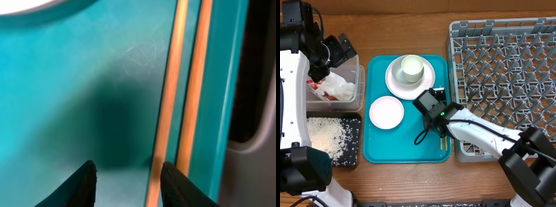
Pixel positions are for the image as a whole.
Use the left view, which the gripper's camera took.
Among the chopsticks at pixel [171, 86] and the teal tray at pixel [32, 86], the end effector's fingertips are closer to the chopsticks.
